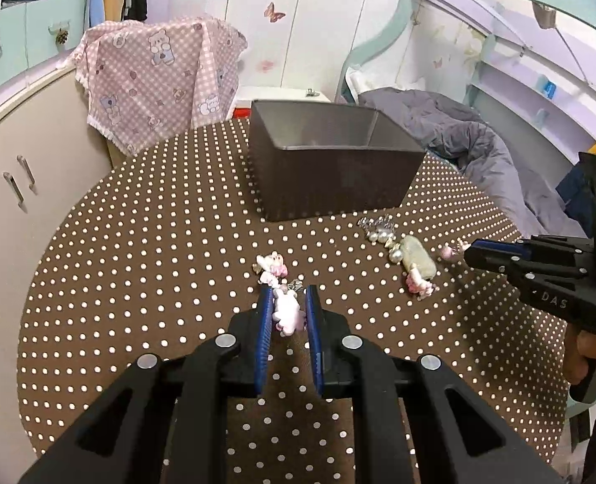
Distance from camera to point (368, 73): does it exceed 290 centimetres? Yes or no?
No.

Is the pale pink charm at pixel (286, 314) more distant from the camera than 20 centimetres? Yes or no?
No.

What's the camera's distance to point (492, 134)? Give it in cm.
About 76.1 centimetres.

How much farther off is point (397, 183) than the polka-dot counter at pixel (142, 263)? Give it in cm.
My estimate is 6.1 centimetres.

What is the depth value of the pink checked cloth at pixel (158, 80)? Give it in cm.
I'd estimate 63.4 centimetres.

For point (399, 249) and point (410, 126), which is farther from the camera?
Farther: point (410, 126)

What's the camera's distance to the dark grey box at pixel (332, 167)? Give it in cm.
Roughly 18.0 centimetres from the viewpoint.

